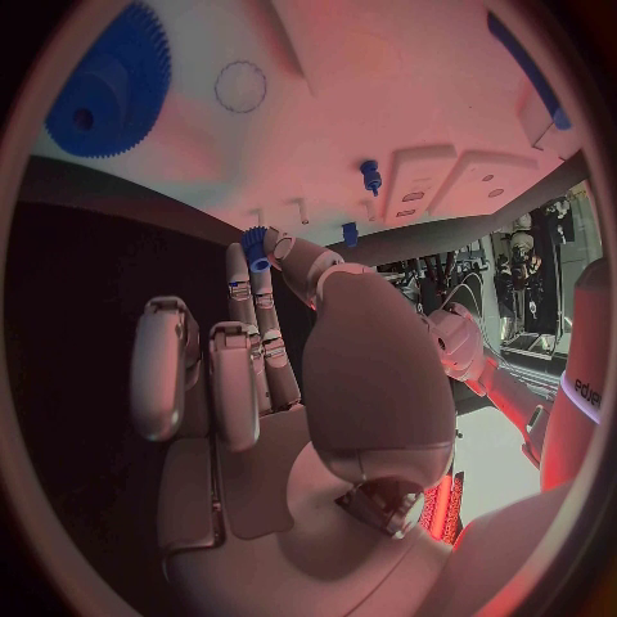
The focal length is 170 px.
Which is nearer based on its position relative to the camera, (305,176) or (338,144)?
(338,144)

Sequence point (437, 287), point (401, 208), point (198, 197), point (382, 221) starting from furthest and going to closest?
point (437, 287)
point (382, 221)
point (401, 208)
point (198, 197)

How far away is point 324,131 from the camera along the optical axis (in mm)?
82

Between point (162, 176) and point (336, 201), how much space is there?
152mm

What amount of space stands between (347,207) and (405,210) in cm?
7.2

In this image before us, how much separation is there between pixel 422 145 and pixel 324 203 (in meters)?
0.101

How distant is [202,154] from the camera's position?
0.077 m

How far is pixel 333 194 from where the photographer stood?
0.150m

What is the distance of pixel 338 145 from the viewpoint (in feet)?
0.308

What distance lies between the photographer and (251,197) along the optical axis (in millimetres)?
131

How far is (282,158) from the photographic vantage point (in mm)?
98

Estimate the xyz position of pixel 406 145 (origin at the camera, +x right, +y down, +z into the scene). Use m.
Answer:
(0.074, -0.093, 0.090)

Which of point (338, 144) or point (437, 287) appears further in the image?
point (437, 287)

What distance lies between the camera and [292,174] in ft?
0.378

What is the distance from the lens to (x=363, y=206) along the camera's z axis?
0.577 feet

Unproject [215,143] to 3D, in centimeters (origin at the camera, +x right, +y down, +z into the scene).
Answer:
(-5.0, -7.4, 7.3)

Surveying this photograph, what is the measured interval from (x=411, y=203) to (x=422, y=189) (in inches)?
1.08

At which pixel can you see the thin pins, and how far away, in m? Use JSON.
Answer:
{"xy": [304, 212], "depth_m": 0.153}

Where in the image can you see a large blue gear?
(103, 86)
